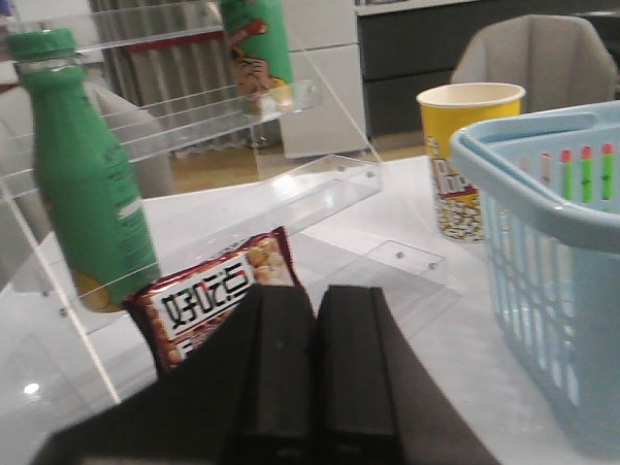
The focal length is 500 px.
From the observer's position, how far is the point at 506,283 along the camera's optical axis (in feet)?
1.341

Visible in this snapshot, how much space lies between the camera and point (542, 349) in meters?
0.375

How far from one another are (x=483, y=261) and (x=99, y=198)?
0.422 m

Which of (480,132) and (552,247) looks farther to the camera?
(480,132)

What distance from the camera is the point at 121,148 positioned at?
373 millimetres

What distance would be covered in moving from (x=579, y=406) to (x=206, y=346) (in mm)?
335

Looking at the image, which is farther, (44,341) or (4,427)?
(44,341)

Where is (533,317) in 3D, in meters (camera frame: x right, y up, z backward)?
(0.160, -0.060, -0.366)

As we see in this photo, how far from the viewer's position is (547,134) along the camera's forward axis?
1.443 feet

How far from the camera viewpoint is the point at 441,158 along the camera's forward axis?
0.600 m

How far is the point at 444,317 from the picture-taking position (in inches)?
19.89

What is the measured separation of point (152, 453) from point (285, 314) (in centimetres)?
4.3

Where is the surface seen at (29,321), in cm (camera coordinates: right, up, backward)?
(-32.4, -10.2, -59.9)

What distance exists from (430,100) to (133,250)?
40.8 cm

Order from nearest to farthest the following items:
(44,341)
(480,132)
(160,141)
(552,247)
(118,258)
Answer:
(552,247) < (118,258) < (480,132) < (160,141) < (44,341)

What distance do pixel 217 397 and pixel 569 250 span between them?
0.899ft

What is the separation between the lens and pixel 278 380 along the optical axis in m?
0.083

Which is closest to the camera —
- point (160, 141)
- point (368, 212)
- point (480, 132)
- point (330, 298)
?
point (330, 298)

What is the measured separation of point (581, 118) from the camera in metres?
0.436

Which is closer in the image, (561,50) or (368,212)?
(368,212)

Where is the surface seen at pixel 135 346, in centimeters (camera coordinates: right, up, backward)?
(-17.8, -11.6, -52.8)

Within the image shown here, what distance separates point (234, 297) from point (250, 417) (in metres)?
0.328

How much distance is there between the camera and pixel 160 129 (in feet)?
1.517
